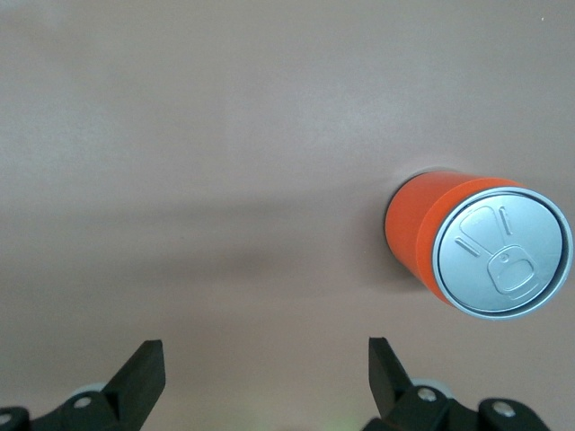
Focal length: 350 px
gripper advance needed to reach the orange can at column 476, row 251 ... 24.7 cm.
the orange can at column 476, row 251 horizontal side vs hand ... Right.
